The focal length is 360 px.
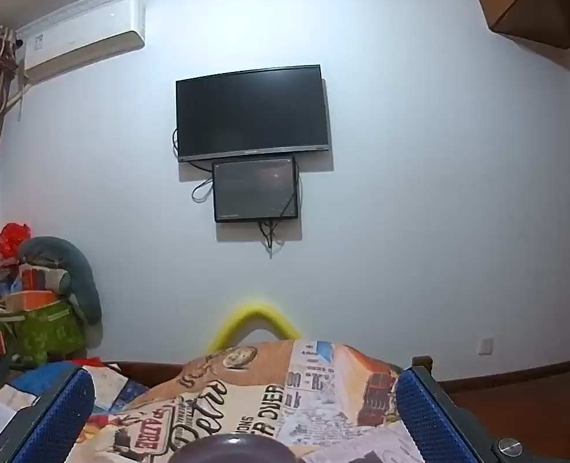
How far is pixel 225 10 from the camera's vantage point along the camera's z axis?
1722 mm

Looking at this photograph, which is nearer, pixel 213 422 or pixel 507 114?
pixel 213 422

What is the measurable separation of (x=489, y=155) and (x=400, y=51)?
0.705 metres

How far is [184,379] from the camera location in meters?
0.851

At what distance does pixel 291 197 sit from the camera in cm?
164.7

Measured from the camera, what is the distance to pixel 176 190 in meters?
1.762

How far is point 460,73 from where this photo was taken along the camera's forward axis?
1.659 metres

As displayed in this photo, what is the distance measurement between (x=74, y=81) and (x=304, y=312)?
1.916m

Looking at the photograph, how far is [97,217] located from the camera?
178.8 cm

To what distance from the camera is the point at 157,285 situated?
177.4cm

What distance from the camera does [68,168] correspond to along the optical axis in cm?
179.7

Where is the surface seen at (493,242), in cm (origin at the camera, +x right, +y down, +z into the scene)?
(111.0, 3.0, 167.5)

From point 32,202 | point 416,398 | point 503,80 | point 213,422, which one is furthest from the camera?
point 32,202

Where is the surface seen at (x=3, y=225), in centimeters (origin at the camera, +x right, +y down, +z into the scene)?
(-182.6, -9.1, 182.6)

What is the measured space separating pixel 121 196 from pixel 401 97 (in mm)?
1556

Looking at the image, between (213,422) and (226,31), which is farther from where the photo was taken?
(226,31)

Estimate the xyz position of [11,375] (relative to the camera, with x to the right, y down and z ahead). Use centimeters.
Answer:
(-98.9, 50.6, 95.0)

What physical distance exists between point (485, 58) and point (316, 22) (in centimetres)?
97.3

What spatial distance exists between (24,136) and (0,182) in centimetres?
36.1

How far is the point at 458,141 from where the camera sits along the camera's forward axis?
1.672 meters

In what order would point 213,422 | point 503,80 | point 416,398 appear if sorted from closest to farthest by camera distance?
point 416,398 < point 213,422 < point 503,80

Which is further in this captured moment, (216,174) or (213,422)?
(216,174)

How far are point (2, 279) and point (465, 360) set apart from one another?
2.616m
